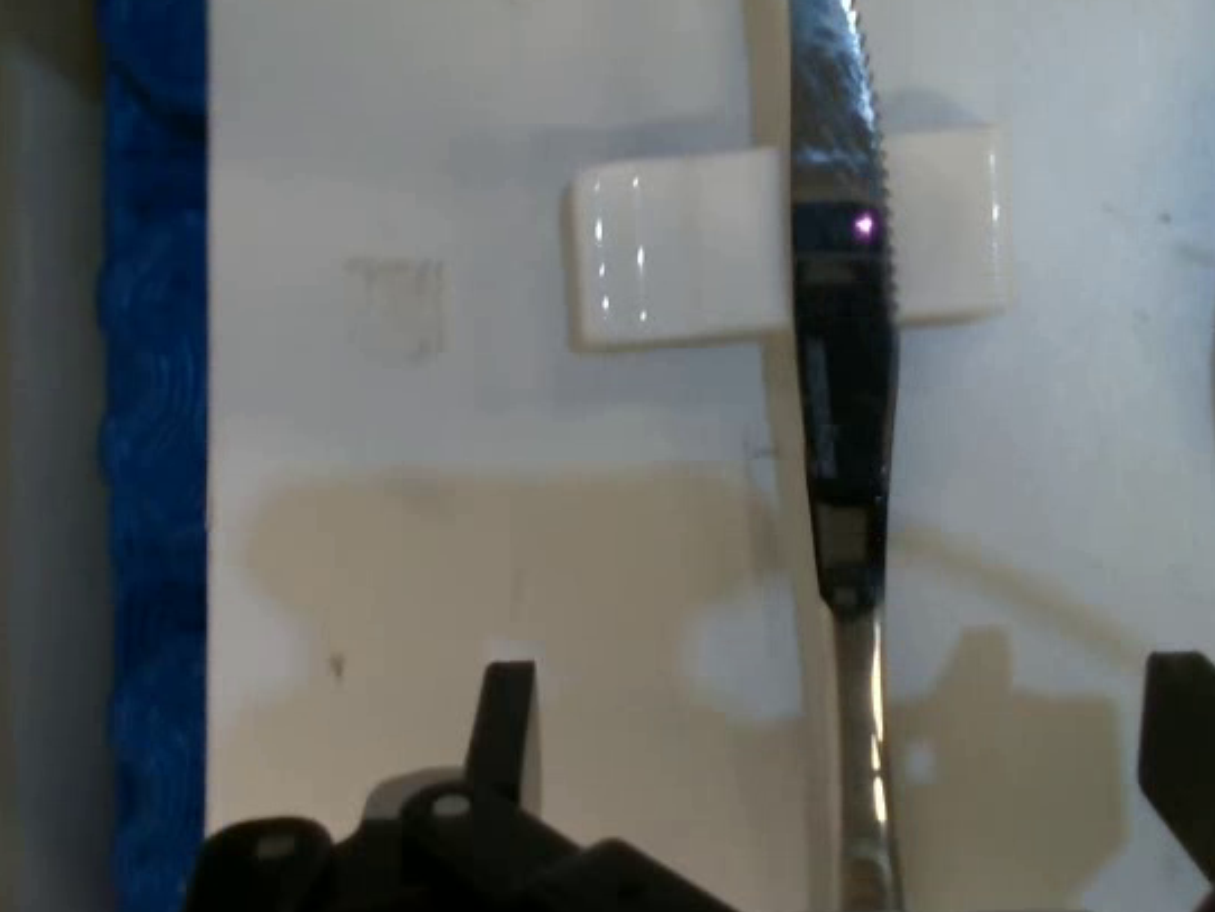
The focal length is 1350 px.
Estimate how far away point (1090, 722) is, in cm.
25.0
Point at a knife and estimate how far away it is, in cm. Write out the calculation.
Location: (843, 302)
Endpoints: (803, 419), (892, 413)
Span in the image = √((892 - 803)² + (419 - 413)²) = 89 px
Actual span ≈ 1.5 cm
Distance from the camera = focal length × actual span / span in the image = 1350 × 1.5 / 89 = 22.8 cm
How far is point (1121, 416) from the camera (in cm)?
24.6
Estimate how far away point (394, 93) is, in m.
0.260
